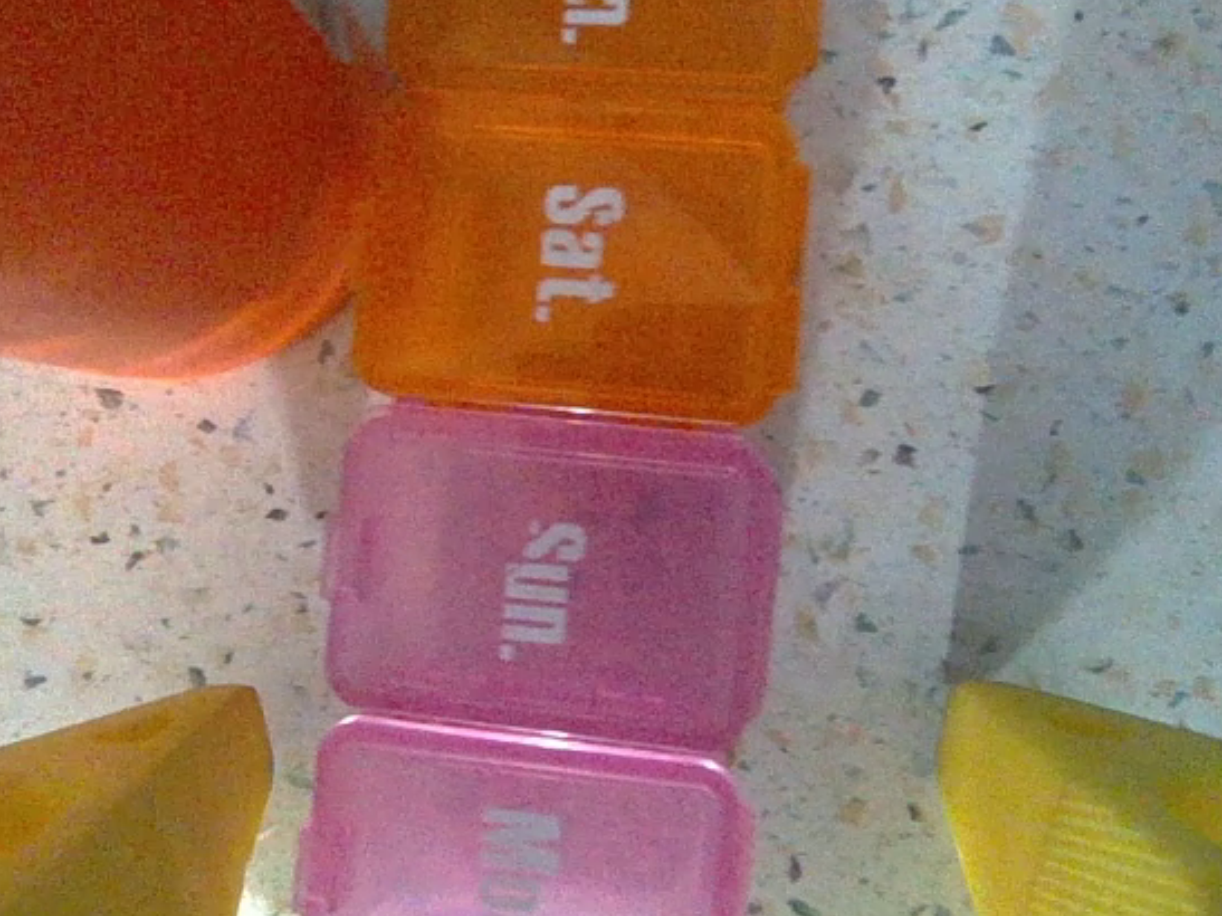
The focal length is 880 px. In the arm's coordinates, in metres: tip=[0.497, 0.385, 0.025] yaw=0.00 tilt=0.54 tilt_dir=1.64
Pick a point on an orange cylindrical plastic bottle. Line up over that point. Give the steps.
Orange cylindrical plastic bottle: pixel (121, 146)
Going straight down, the gripper lands at: (601, 727)
Gap right in the image: about -0.028 m
Gap up in the image: about 0.048 m
Image right, in the arm's axes = (cos(yaw), sin(yaw)) = (cos(0.00), sin(0.00)) = (1.000, 0.000)
Image up, in the arm's axes = (-sin(yaw), cos(yaw)) = (0.000, 1.000)
Move = gap right * image right + gap up * image up = -0.028 * (1.000, 0.000) + 0.048 * (0.000, 1.000) = (-0.028, 0.048) m
Goal = tip + move = (0.497, 0.385) + (-0.028, 0.048) = (0.469, 0.433) m
Length of the move = sqrt((-0.028)^2 + 0.048^2) = 0.056 m
Lined up before the move (within 0.02 m)? 0.056 >= 0.02, so no
